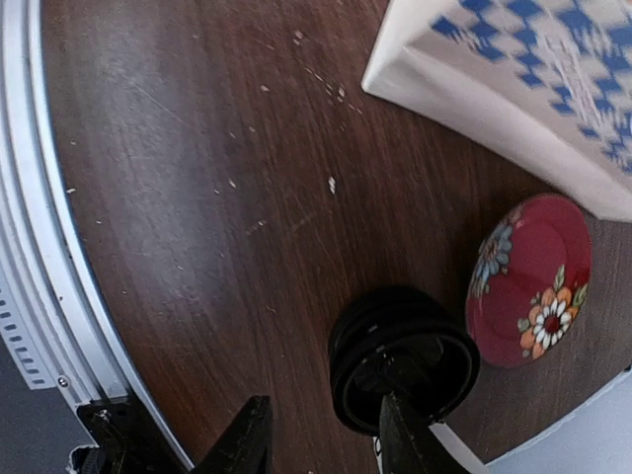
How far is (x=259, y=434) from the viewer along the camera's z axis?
8.1 cm

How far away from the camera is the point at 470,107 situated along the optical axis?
0.170m

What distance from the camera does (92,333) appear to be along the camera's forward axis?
0.683 feet

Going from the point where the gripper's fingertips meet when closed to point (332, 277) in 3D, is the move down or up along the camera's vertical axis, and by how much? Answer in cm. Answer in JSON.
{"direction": "up", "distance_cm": 2.5}

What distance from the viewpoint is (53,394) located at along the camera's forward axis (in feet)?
0.686

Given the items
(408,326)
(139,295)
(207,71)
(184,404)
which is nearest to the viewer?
(408,326)

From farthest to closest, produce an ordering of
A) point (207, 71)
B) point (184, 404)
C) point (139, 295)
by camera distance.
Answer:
point (184, 404), point (139, 295), point (207, 71)

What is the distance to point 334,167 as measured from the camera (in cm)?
21.5

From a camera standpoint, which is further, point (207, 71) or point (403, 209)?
point (403, 209)

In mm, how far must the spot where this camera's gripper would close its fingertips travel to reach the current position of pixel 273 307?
139

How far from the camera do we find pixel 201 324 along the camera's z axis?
22.1cm

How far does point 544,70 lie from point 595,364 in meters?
0.418

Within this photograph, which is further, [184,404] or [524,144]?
[184,404]

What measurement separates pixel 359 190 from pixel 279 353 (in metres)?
0.130

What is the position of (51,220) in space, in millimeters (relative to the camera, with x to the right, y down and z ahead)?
(-195, -10, 188)

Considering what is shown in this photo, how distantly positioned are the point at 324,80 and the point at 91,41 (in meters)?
0.171

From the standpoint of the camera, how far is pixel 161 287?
212 mm

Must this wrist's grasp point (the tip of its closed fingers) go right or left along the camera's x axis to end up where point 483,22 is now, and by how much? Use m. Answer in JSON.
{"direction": "right", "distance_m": 0.056}

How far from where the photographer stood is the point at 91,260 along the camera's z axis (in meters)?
0.200

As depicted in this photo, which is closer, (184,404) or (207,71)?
(207,71)

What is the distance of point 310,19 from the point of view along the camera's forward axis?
19.3cm

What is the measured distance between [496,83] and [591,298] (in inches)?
11.84

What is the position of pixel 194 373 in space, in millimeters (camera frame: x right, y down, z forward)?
(-96, 106, 228)

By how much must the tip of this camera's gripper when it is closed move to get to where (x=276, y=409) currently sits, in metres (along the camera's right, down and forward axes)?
(-0.038, 0.086, 0.152)

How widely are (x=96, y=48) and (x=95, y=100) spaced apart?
3.9 cm

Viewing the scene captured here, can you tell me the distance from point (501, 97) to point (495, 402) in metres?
0.295

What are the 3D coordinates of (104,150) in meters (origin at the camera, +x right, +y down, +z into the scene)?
(-0.145, -0.056, 0.188)
